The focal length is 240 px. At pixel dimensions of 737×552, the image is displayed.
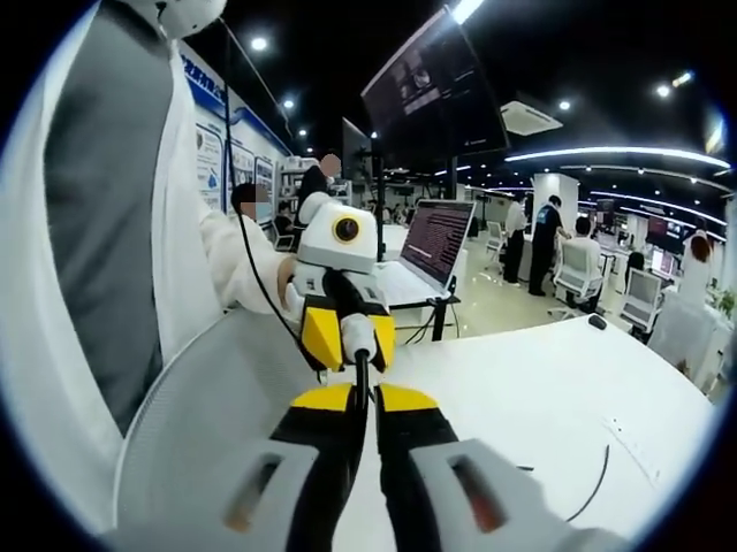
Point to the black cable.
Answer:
(359, 373)

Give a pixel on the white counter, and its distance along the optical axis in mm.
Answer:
(541, 392), 408 mm

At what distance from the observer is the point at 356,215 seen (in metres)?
0.229

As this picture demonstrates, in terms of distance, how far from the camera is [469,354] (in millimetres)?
587

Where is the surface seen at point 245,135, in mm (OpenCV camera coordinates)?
(-1763, -2071, 2762)

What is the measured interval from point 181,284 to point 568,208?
6755 mm

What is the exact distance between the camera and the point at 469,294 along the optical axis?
3.124 meters

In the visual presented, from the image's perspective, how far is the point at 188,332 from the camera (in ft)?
0.735

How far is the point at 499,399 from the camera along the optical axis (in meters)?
0.417

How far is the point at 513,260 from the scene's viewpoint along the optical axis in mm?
3523

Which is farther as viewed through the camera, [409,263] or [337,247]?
[409,263]

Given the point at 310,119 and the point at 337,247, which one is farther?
the point at 310,119

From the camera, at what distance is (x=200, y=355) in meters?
0.221

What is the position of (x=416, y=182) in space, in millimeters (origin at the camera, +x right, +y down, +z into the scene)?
(996, -1940, 4605)

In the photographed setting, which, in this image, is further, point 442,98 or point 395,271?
point 395,271

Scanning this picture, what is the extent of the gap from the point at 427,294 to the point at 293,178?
487.6 cm

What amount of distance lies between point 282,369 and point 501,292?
356.0 cm

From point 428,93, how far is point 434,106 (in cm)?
4.0

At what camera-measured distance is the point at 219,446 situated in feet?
0.577
